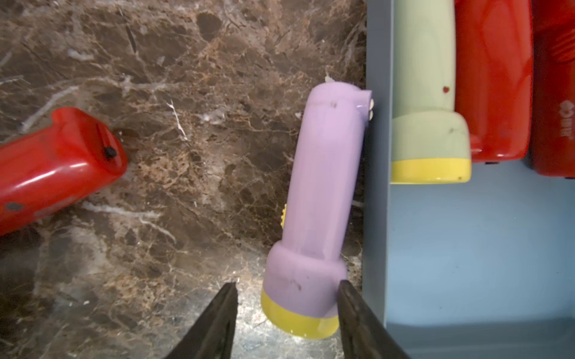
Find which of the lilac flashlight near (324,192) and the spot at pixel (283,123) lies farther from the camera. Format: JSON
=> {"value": "spot at pixel (283,123)"}
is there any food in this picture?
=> no, there isn't any
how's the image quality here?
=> it's bright enough to make things out, but a bit soft and grainy.
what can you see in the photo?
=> lilac, red and pale green flashlights, a blue-grey box, a brown marbled surface and dark gripper fingers
